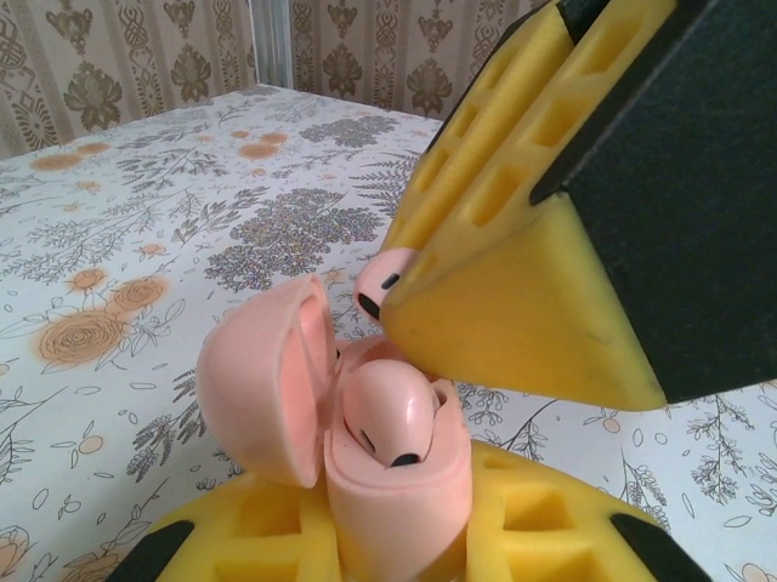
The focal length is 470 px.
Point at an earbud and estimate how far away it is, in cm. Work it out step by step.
Pixel: (390, 399)
Opposite edges: (385, 360), (396, 466)
Size in pixels = sqrt((396 - 385)^2 + (466 - 360)^2) = 107 px
Physical size: about 1.4 cm
Distance = focal length * physical size / size in pixels = 470 * 1.4 / 107 = 6.1 cm
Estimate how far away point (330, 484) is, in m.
0.06
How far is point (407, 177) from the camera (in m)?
0.45
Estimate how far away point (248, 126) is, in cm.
54.2
